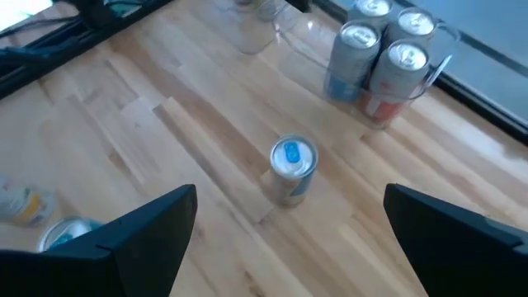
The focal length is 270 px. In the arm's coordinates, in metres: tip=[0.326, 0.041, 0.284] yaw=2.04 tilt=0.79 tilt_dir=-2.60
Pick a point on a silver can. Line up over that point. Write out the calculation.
Silver can: pixel (74, 226)
Where the gripper would land: (292, 250)
Gap right in the picture ≈ -0.221 m
Gap up in the picture ≈ 0.011 m
Picture right, in the arm's axes = (cos(yaw), sin(yaw)) = (cos(2.04), sin(2.04)) = (-0.452, 0.892)
Picture up, in the arm's axes = (-sin(yaw), cos(yaw)) = (-0.892, -0.452)
Move = gap right · picture right + gap up · picture up = -0.221 · (-0.452, 0.892) + 0.011 · (-0.892, -0.452) = (0.090, -0.202) m
Goal = tip + move = (0.326, 0.041) + (0.090, -0.202) = (0.416, -0.161) m
Length of the move = √(0.090² + (-0.202)²) = 0.221 m
Already lined up (within 0.02 m)? 0.221 ≥ 0.02, so no
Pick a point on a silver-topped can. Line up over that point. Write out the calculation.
Silver-topped can: pixel (415, 25)
Where the gripper would land: (292, 250)
Gap right in the picture ≈ 0.182 m
Gap up in the picture ≈ 0.291 m
Picture right, in the arm's axes = (cos(yaw), sin(yaw)) = (cos(2.04), sin(2.04)) = (-0.452, 0.892)
Picture up, in the arm's axes = (-sin(yaw), cos(yaw)) = (-0.892, -0.452)
Move = gap right · picture right + gap up · picture up = 0.182 · (-0.452, 0.892) + 0.291 · (-0.892, -0.452) = (-0.342, 0.031) m
Goal = tip + move = (0.326, 0.041) + (-0.342, 0.031) = (-0.016, 0.072) m
Length of the move = √((-0.342)² + 0.031²) = 0.343 m
Already lined up (within 0.02 m)? 0.343 ≥ 0.02, so no
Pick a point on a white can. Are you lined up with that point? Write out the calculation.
White can: pixel (28, 202)
Where the gripper would land: (292, 250)
Gap right in the picture ≈ -0.361 m
Gap up in the picture ≈ 0.055 m
Picture right, in the arm's axes = (cos(yaw), sin(yaw)) = (cos(2.04), sin(2.04)) = (-0.452, 0.892)
Picture up, in the arm's axes = (-sin(yaw), cos(yaw)) = (-0.892, -0.452)
Move = gap right · picture right + gap up · picture up = -0.361 · (-0.452, 0.892) + 0.055 · (-0.892, -0.452) = (0.114, -0.347) m
Goal = tip + move = (0.326, 0.041) + (0.114, -0.347) = (0.440, -0.306) m
Length of the move = √(0.114² + (-0.347)²) = 0.365 m
Lined up (within 0.02 m)? 0.365 ≥ 0.02, so no
